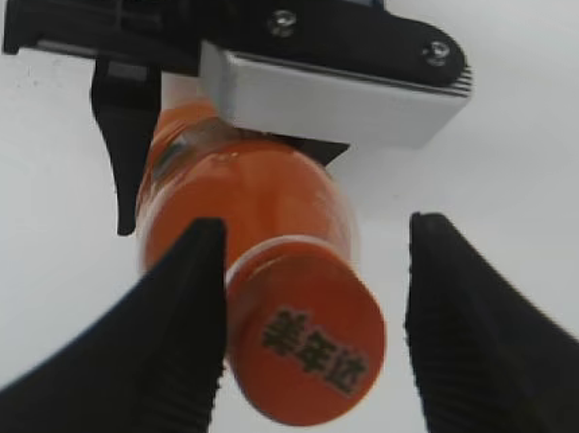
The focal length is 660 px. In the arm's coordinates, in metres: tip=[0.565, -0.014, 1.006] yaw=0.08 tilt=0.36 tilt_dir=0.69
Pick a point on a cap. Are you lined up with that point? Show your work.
Cap: at (306, 351)
Spot straight below the gripper: (320, 264)
Gap right in the picture ≈ -0.003 m
Gap up in the picture ≈ -0.015 m
Picture right, in the arm's axes = (cos(yaw), sin(yaw)) = (cos(0.08), sin(0.08)) = (0.997, 0.080)
Picture up, in the arm's axes = (-sin(yaw), cos(yaw)) = (-0.080, 0.997)
Move = gap right × picture right + gap up × picture up = -0.003 × (0.997, 0.080) + (-0.015) × (-0.080, 0.997) = (-0.002, -0.015) m
Target = tip + move = (0.565, -0.014) + (-0.002, -0.015) = (0.563, -0.029) m
Distance to move = √((-0.002)² + (-0.015)²) = 0.015 m
Lined up (within 0.02 m)? 0.015 < 0.02, so yes
